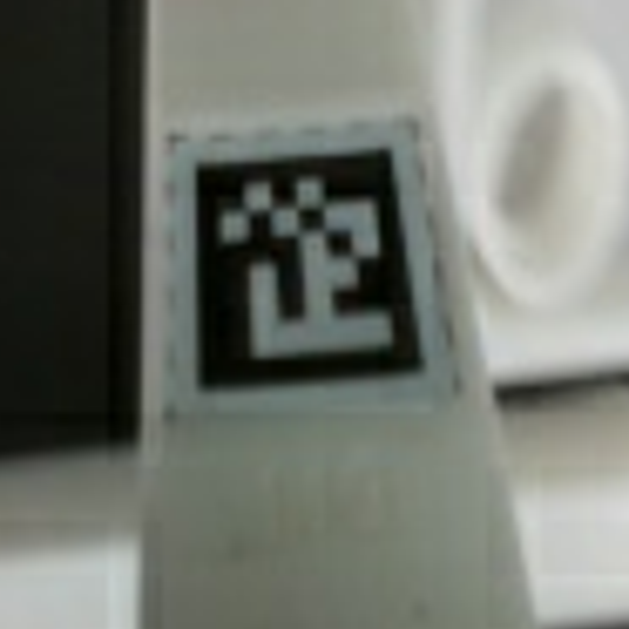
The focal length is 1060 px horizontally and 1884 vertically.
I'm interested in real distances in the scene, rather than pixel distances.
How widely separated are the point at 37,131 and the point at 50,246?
1.5 cm

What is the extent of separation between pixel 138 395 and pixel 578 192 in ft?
0.346

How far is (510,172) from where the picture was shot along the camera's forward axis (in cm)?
25.2

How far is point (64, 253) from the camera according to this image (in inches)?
9.74

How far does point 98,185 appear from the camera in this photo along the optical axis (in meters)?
0.245

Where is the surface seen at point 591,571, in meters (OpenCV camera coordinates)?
(0.065, 0.034, 0.252)

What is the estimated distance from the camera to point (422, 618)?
0.082 metres

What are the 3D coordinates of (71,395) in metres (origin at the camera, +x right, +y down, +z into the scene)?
(-0.058, 0.011, 0.254)

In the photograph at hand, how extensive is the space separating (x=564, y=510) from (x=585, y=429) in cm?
2.0

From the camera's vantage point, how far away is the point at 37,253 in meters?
0.246

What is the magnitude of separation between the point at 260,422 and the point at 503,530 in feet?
0.068

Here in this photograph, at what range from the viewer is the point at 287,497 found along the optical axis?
87mm

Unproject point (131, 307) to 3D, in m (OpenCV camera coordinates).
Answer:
(-0.043, -0.001, 0.252)

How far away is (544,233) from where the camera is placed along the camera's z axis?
24.3 centimetres

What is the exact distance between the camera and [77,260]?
9.77 inches

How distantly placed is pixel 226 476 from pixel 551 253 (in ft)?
0.536

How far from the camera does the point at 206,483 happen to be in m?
0.087
